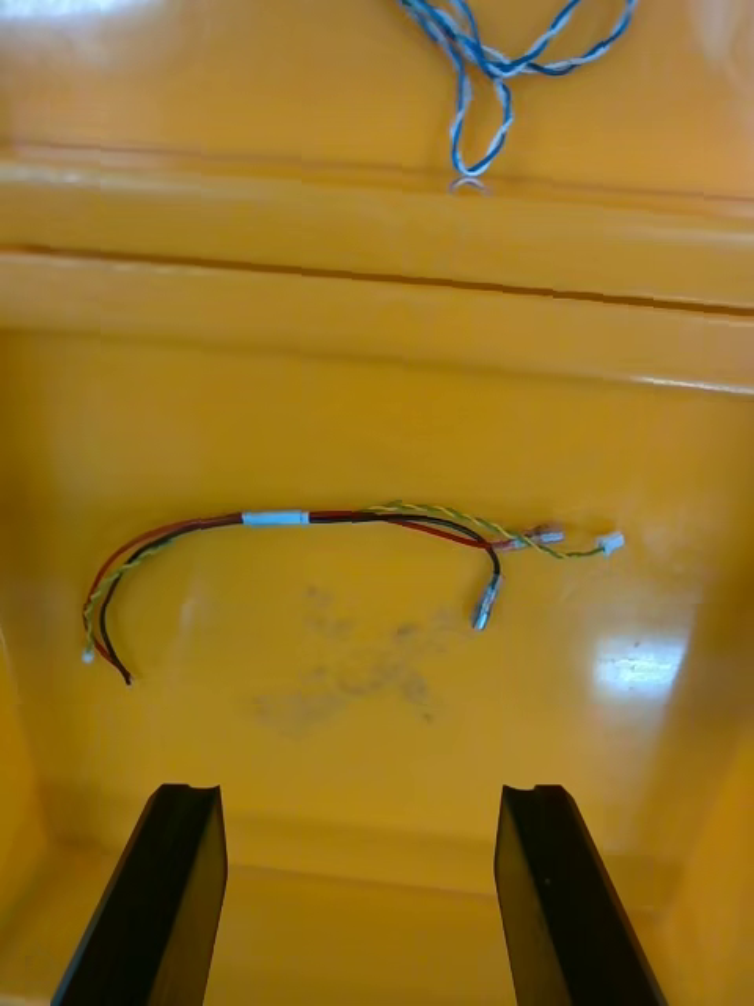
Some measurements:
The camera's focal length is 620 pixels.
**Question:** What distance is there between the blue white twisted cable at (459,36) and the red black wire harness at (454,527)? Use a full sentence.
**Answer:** As the crow flies, the blue white twisted cable at (459,36) to the red black wire harness at (454,527) is 13.3cm.

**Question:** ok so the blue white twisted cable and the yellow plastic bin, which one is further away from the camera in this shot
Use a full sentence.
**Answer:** Of the blue white twisted cable and the yellow plastic bin, the one farther from the camera is the blue white twisted cable.

